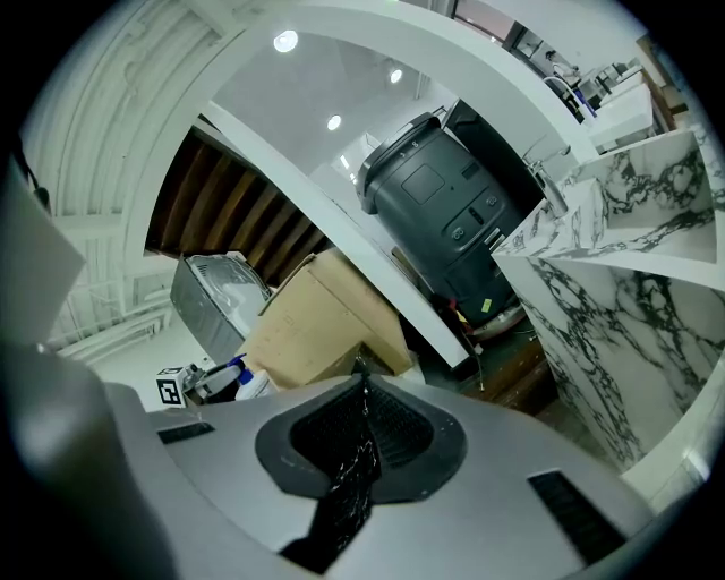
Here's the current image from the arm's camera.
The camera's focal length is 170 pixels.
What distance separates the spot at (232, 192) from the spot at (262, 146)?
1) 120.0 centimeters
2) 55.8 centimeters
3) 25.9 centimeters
1

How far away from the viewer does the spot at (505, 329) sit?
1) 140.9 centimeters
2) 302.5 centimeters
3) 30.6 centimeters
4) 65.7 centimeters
4

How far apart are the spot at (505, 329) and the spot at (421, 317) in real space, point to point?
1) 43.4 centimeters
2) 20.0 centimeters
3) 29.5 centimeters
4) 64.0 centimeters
1

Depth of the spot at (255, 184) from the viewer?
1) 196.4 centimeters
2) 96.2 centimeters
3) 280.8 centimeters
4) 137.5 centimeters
4

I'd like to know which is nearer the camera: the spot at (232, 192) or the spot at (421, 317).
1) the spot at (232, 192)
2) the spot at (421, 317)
2

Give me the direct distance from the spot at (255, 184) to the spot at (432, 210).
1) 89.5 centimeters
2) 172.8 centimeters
2

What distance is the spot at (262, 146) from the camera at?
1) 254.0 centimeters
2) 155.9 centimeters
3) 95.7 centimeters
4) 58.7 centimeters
4

